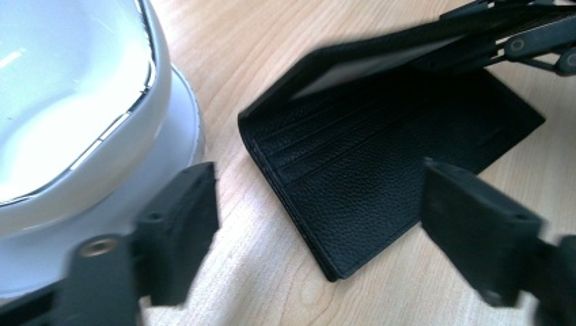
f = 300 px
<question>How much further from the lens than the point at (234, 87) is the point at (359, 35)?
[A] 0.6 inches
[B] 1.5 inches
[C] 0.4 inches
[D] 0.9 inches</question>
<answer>B</answer>
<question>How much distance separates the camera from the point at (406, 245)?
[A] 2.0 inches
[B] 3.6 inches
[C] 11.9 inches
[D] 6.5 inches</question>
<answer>D</answer>
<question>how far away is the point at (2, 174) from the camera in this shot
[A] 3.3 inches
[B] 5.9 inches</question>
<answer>B</answer>
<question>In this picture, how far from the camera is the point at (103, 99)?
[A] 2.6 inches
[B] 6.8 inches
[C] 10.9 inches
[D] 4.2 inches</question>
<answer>B</answer>
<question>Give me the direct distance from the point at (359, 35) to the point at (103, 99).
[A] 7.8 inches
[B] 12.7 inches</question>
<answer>A</answer>
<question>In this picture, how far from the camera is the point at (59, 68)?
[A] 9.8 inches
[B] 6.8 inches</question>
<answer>B</answer>
